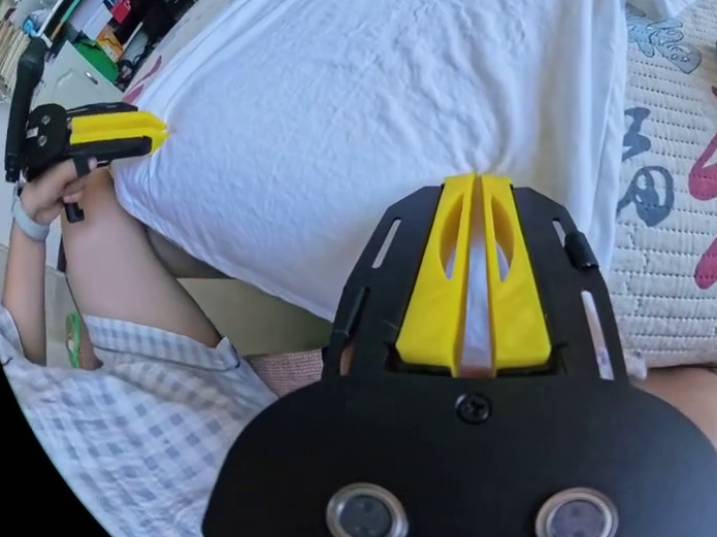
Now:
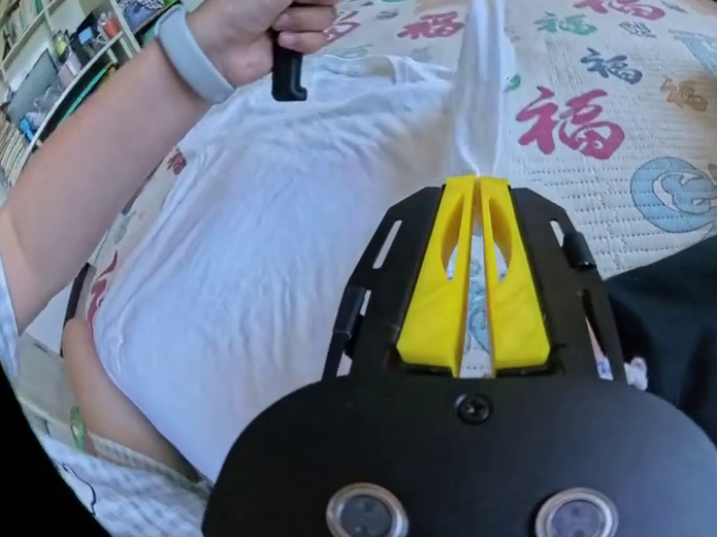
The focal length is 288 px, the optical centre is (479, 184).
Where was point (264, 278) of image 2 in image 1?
[427, 3]
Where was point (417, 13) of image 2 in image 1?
out of view
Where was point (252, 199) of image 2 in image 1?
out of view
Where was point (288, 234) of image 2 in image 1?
out of view
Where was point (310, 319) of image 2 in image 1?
[497, 25]
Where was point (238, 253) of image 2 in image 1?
out of view
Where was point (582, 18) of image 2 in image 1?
out of view
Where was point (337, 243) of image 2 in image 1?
out of view
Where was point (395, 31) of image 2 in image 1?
out of view
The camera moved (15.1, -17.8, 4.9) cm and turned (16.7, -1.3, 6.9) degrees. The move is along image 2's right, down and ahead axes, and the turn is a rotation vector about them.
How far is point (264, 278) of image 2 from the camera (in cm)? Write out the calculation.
Same point in image 1: (427, 3)
Lens distortion: too large to triangulate
Depth by eye ≈ 22.6 cm
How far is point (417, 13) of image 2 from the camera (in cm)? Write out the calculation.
Same point in image 1: out of view, so can't triangulate
Depth by eye ≈ 57.4 cm
